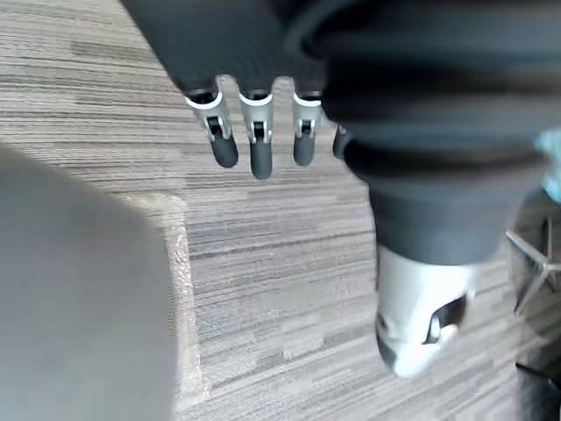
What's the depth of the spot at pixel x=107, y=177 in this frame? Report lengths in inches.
19.4 in from the camera.
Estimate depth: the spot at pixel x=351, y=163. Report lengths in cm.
6.3 cm, roughly.
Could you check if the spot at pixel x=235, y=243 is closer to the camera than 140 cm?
yes
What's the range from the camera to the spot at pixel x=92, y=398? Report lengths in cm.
Close to 14.2 cm.
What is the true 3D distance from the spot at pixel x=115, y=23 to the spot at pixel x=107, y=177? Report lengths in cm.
Estimated: 30.4 cm.
